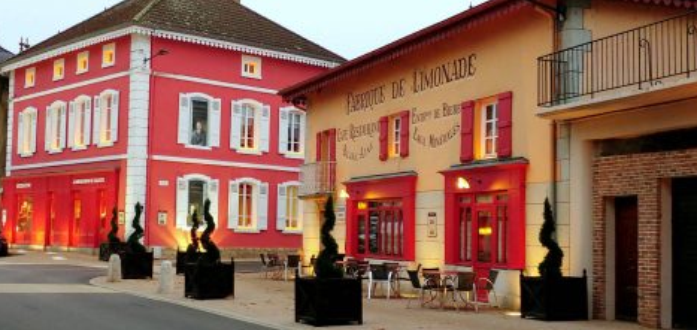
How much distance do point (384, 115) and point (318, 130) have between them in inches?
188

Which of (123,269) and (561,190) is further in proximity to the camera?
(123,269)

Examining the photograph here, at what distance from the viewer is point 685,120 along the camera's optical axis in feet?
45.8

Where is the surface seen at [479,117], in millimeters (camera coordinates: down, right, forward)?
(-1047, 2877, 19536)

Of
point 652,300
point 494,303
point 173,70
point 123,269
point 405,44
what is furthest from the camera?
point 173,70

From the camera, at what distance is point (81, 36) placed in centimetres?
3860

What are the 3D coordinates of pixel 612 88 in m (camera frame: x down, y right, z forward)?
(-1.34, 4.64, 15.53)

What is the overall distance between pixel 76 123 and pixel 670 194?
30.6m

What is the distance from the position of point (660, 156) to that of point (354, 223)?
38.6 ft

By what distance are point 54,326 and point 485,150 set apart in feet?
31.5

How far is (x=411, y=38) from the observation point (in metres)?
21.1

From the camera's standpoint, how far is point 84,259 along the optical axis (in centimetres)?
3567

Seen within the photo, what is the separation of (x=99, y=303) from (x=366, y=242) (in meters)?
8.22

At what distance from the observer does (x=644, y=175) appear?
584 inches

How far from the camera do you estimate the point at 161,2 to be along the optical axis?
38.3 metres

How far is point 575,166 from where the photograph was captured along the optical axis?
1631cm

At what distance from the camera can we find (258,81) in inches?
1534

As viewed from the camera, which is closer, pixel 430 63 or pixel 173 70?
pixel 430 63

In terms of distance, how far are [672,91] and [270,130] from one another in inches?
1086

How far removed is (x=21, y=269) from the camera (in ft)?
93.5

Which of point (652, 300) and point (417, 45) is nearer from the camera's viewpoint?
point (652, 300)

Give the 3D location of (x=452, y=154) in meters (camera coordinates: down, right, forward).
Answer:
(-0.24, 2.37, 20.26)

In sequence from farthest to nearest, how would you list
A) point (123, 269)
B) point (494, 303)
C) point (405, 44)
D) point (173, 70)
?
point (173, 70) > point (123, 269) > point (405, 44) > point (494, 303)
